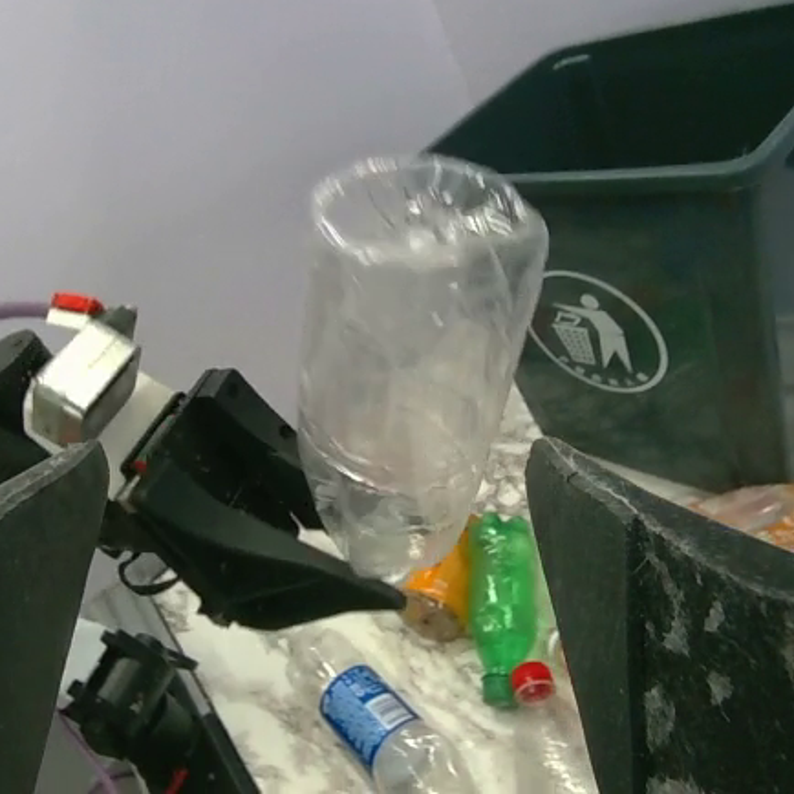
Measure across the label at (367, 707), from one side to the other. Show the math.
Actual size ≈ 5.4 cm
Opposite edges: (339, 736), (388, 687)
Size in pixels = √((388 - 339)² + (736 - 687)²) = 69 px
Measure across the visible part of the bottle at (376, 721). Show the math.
Actual size ≈ 5.4 cm
Opposite edges: (350, 748), (400, 697)
Size in pixels = √((400 - 350)² + (748 - 697)²) = 71 px
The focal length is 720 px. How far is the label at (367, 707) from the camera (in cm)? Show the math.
Distance = focal length · actual size / size in pixels = 720 · 5.4 / 69 = 56.3 cm
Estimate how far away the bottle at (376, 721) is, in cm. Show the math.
Distance = focal length · actual size / size in pixels = 720 · 5.4 / 71 = 54.8 cm
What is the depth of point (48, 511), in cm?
12.0
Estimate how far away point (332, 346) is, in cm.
21.9
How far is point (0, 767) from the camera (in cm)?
10.3
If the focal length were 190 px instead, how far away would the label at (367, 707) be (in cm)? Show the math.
Distance = focal length · actual size / size in pixels = 190 · 5.4 / 69 = 14.9 cm
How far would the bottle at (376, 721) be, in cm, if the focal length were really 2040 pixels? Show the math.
Distance = focal length · actual size / size in pixels = 2040 · 5.4 / 71 = 155.2 cm
